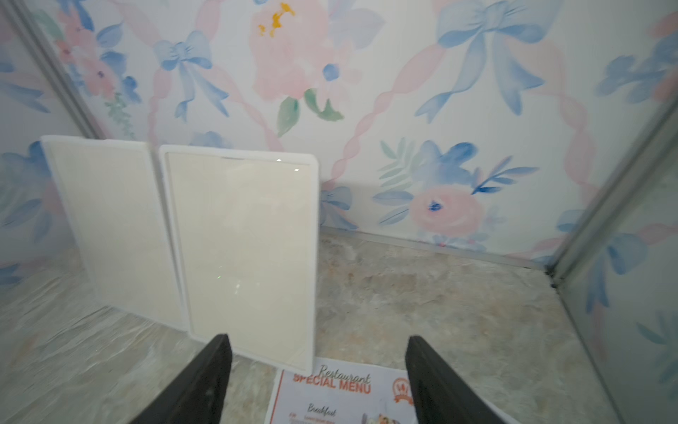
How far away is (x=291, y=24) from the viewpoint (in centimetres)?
41.6

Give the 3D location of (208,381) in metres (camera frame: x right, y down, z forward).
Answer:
(-0.038, 0.051, 0.077)

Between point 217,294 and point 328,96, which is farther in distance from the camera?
point 328,96

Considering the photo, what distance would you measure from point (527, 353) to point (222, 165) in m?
0.53

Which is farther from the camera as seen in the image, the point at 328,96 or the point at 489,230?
the point at 489,230

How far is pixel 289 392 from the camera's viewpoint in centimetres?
35.4

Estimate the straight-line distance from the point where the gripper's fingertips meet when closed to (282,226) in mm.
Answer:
238

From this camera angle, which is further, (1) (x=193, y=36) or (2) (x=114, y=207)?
(1) (x=193, y=36)

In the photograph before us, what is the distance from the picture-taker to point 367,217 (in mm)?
598

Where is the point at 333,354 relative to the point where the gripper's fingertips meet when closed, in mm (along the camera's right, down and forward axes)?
(14, 167, 295)

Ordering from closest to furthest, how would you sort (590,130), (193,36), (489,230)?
(590,130)
(193,36)
(489,230)

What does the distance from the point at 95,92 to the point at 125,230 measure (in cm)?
46.0

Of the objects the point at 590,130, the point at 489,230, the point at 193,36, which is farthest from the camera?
the point at 489,230

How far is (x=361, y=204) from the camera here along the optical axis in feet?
1.92

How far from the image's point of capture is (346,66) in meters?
0.43

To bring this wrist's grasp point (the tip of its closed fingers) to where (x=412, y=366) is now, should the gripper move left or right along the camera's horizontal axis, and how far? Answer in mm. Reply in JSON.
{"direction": "right", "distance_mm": 32}

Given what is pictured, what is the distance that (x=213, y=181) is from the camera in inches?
12.97

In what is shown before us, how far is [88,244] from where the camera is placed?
444mm

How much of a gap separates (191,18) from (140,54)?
16.6 centimetres

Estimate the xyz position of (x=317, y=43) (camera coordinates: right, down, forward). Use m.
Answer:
(-0.011, -0.280, 0.421)

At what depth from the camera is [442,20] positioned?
0.36 metres

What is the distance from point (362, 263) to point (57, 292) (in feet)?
2.21

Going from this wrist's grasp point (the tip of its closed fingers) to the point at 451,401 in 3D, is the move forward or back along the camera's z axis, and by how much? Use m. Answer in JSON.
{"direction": "back", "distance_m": 0.032}

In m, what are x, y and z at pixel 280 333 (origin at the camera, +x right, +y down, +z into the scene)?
(-0.068, 0.176, 0.368)

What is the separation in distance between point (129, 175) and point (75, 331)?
0.33m

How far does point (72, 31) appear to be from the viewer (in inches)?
20.86

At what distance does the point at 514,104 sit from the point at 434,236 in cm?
28.9
